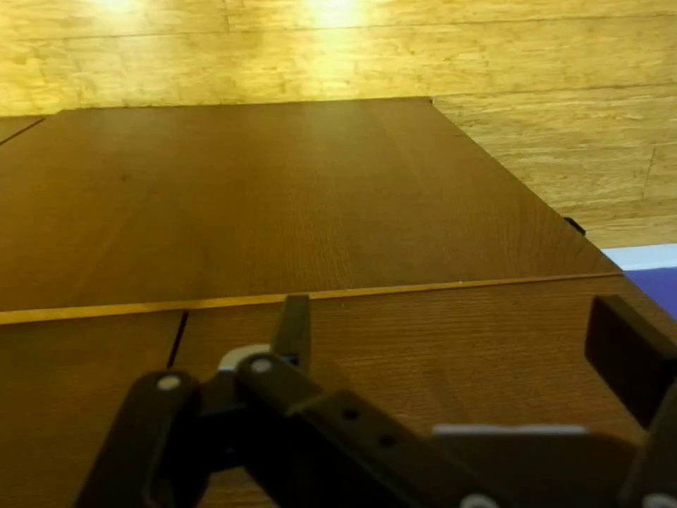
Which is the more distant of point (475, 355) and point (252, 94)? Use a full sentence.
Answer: Of point (475, 355) and point (252, 94), the more distant from the viewpoint is point (252, 94).
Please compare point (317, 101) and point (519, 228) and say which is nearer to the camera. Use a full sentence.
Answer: Comparing how far point (317, 101) and point (519, 228) are from the camera, the nearer is point (519, 228).
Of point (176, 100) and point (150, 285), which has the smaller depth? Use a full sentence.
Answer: Of point (176, 100) and point (150, 285), the camera is closer to point (150, 285).
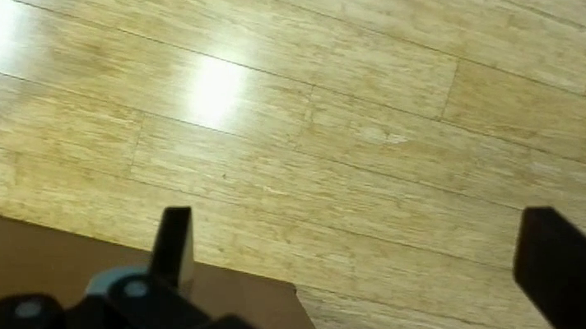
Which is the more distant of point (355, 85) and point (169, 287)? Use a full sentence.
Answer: Of point (355, 85) and point (169, 287), the more distant from the viewpoint is point (355, 85).
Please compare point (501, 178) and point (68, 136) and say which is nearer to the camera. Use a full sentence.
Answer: Comparing how far point (501, 178) and point (68, 136) are from the camera, the nearer is point (68, 136).
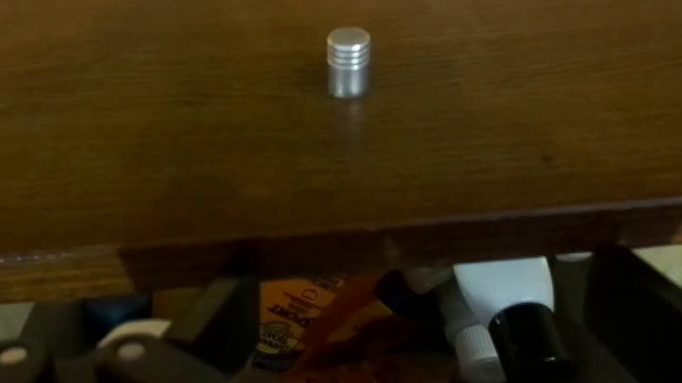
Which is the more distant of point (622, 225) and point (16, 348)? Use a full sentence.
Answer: Of point (622, 225) and point (16, 348), the more distant from the viewpoint is point (622, 225).
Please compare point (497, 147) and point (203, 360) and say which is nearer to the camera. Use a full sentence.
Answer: Comparing how far point (497, 147) and point (203, 360) are from the camera, the nearer is point (203, 360).
